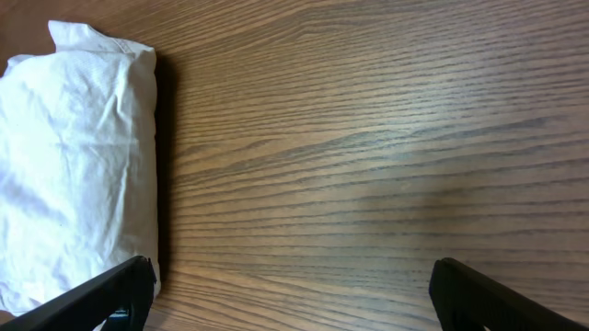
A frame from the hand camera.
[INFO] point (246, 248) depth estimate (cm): 27
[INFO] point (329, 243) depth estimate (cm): 24
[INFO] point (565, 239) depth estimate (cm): 18
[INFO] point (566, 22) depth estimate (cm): 17
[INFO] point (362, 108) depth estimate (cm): 22
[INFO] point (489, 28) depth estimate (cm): 19
